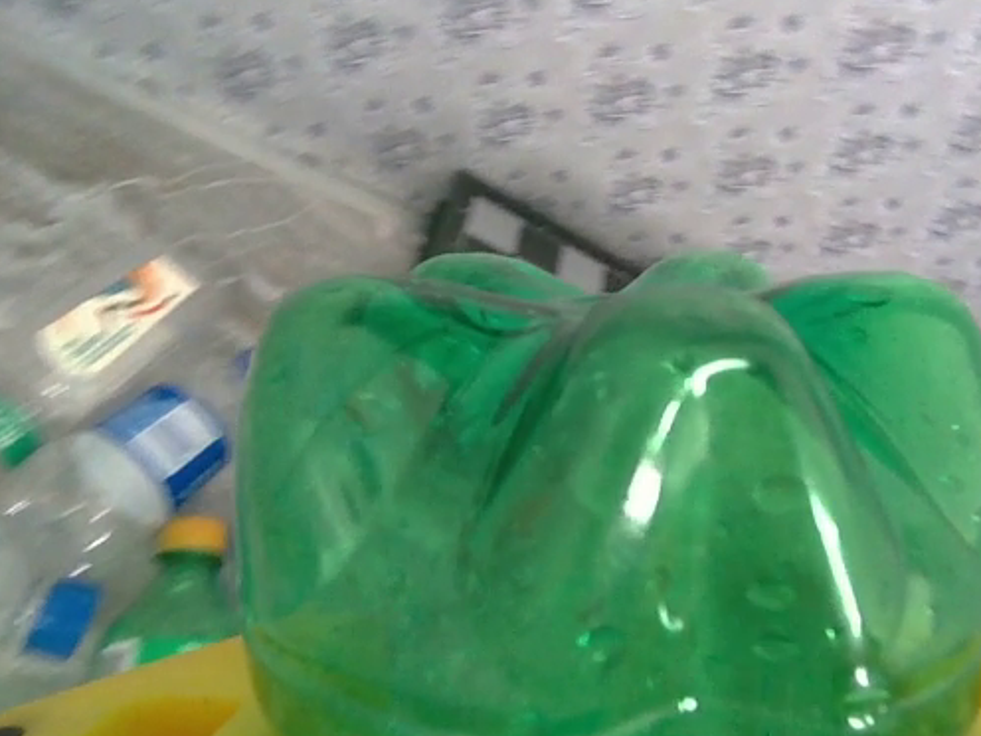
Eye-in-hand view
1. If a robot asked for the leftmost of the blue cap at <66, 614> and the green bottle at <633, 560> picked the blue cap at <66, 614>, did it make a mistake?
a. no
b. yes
a
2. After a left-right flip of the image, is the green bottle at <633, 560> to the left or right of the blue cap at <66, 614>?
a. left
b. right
a
